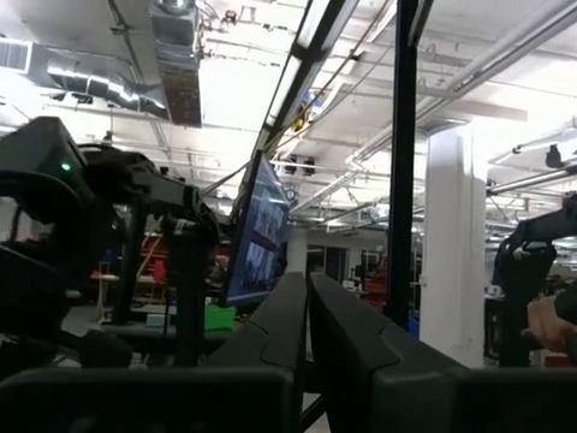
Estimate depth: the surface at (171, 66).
2.09 meters.
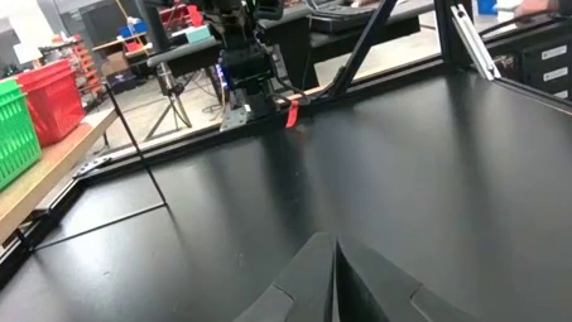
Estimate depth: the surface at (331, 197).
0.51 meters.
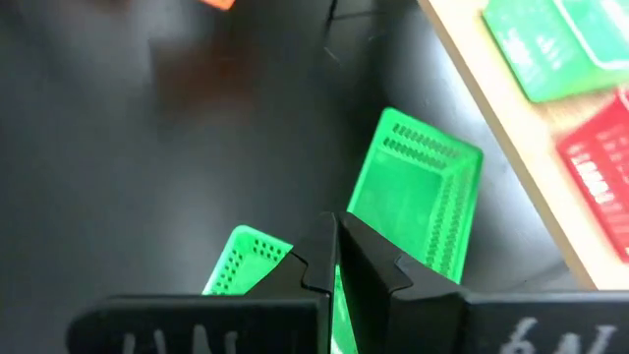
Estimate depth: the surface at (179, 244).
0.30 meters.
